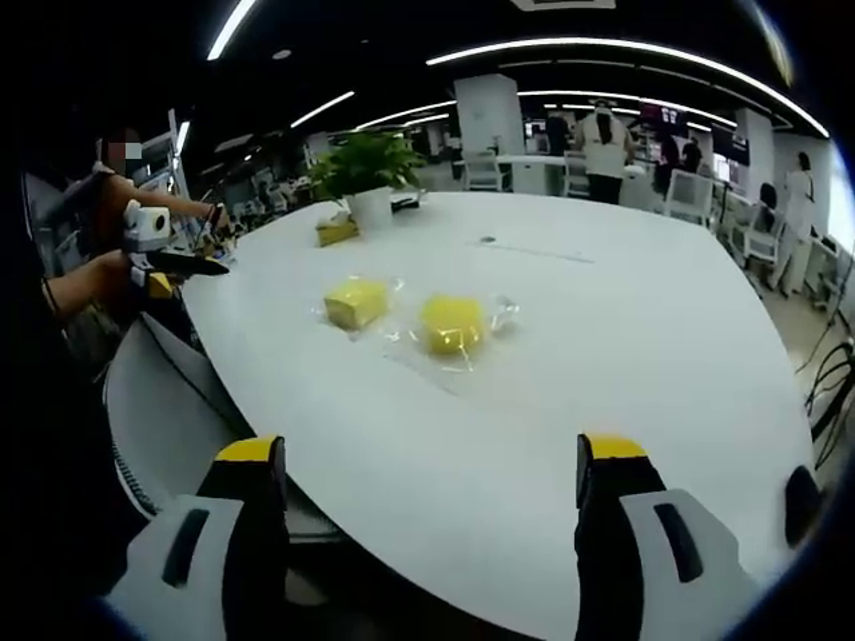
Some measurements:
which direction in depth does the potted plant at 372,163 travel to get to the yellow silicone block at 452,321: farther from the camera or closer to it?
closer

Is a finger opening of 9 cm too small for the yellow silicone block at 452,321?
no

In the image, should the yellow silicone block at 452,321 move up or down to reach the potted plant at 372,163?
up

